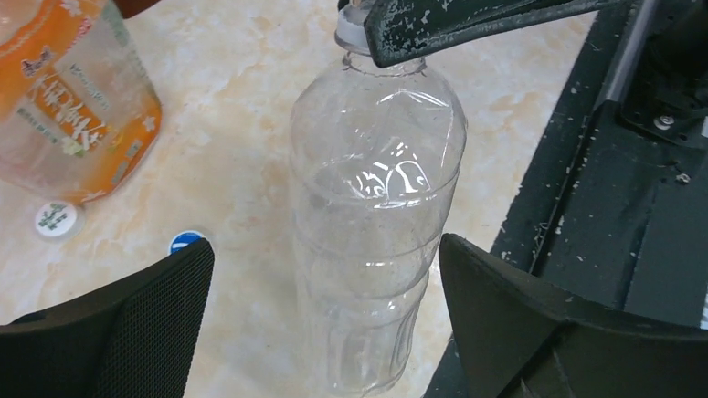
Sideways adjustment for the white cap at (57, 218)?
19.6 cm left
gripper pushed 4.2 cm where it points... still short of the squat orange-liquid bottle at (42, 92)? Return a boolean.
true
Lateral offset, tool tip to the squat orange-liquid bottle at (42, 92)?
15.3 cm left
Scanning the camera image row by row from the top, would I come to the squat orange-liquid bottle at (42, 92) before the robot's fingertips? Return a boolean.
true
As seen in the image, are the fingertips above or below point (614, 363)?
above
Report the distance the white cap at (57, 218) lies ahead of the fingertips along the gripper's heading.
8.7 cm
